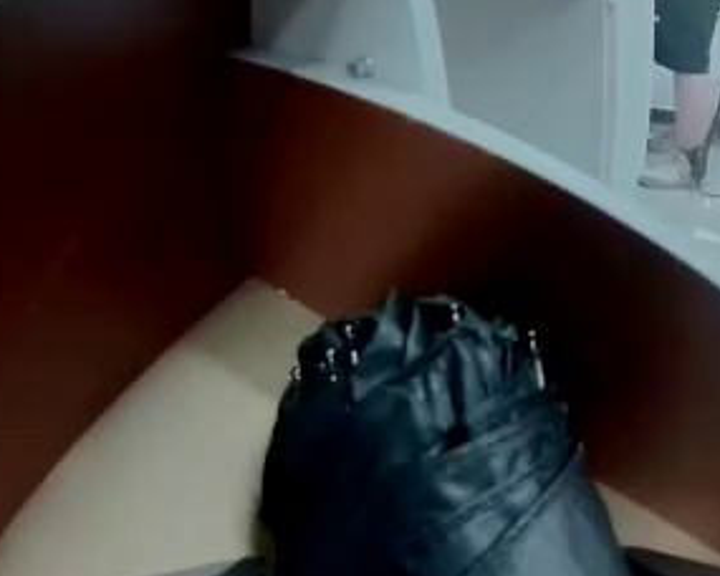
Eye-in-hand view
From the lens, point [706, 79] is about 39.5 inches away.
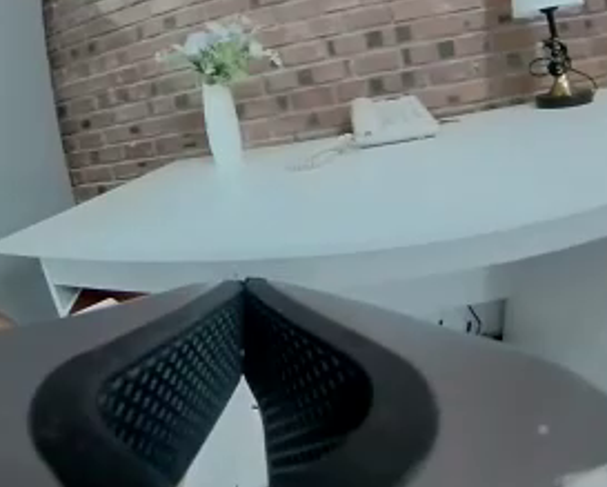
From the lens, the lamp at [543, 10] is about 21.2 inches away.
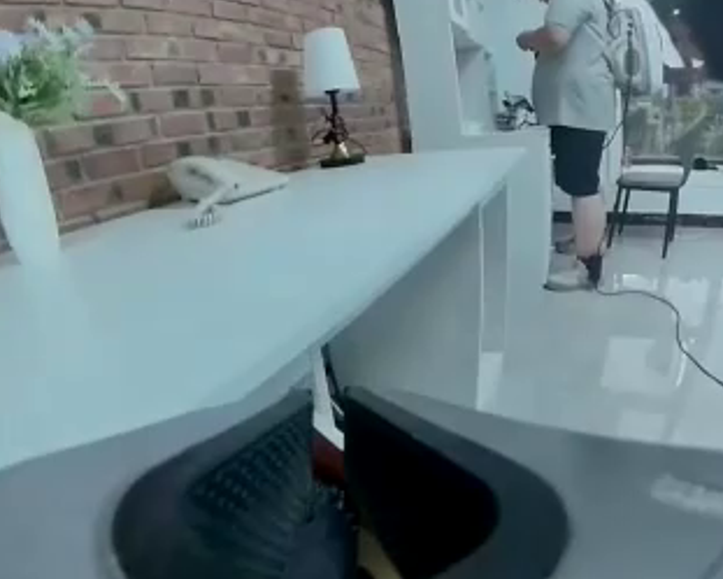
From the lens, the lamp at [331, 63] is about 31.5 inches away.
